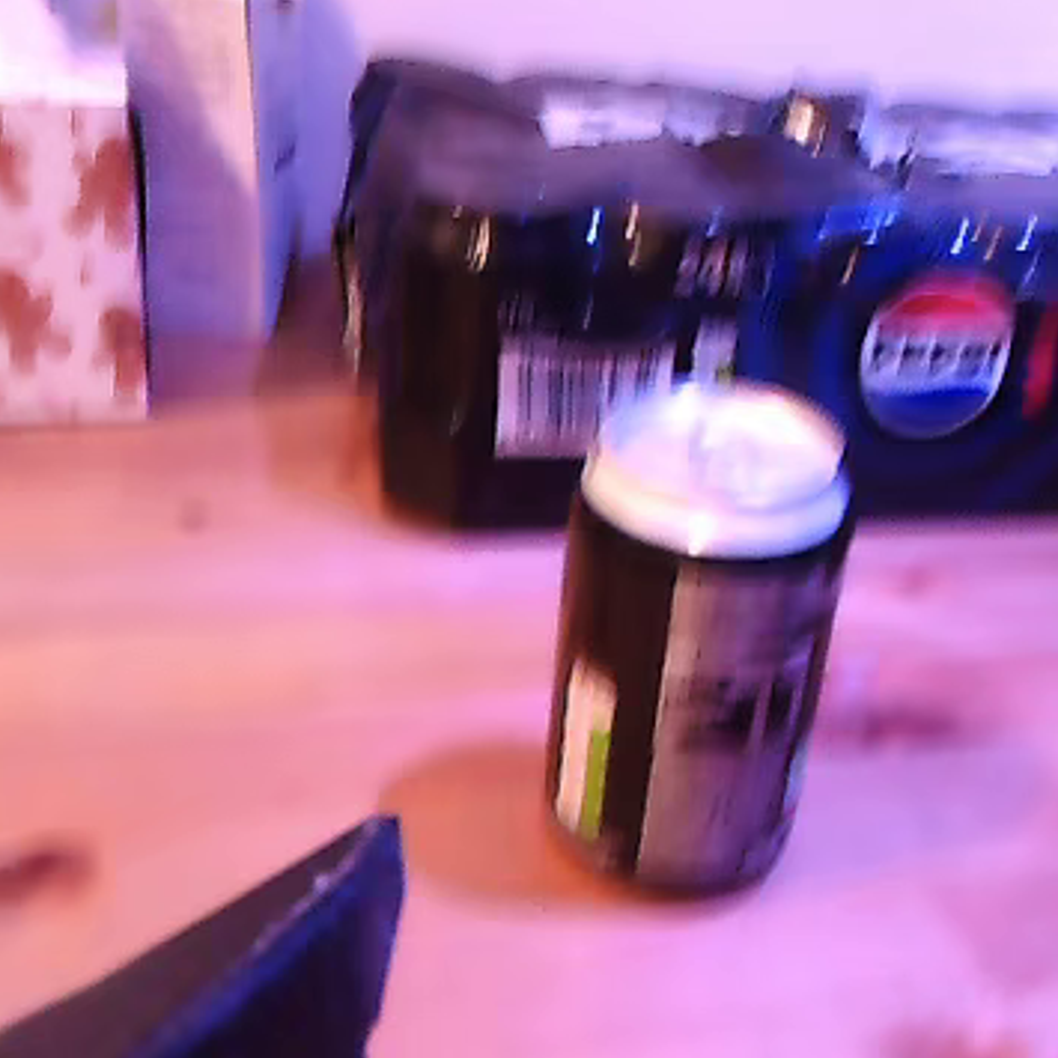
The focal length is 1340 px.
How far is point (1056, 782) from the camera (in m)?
0.397
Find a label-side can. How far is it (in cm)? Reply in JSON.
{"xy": [710, 523], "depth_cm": 28.3}
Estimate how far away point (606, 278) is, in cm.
44.2
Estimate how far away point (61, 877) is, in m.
0.315
